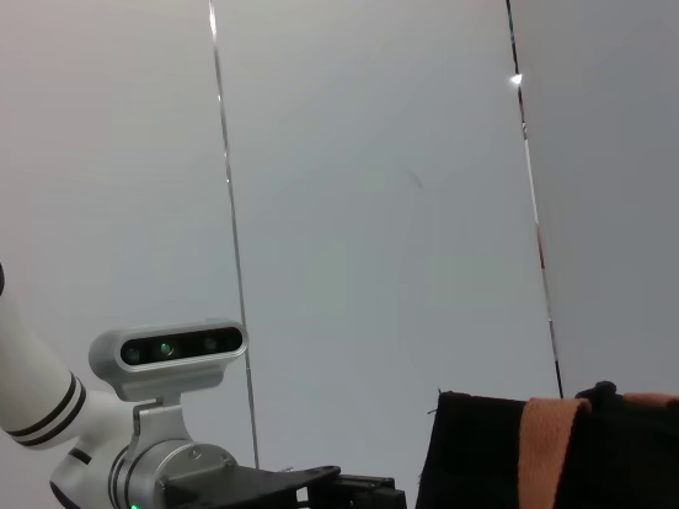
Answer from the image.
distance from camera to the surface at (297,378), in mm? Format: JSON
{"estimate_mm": 870}

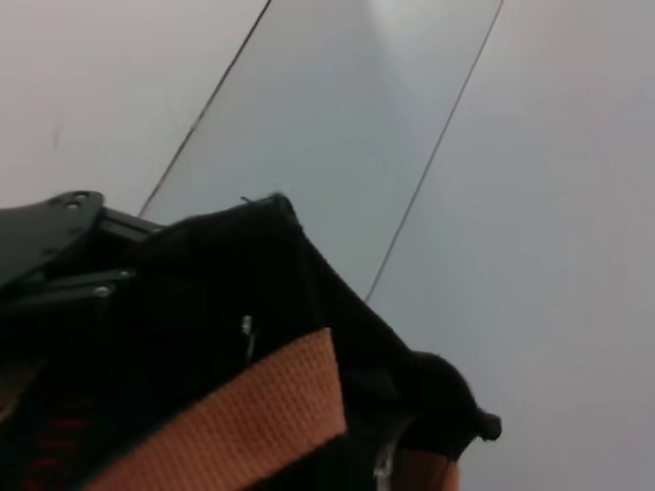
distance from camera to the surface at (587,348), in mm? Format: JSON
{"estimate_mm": 579}

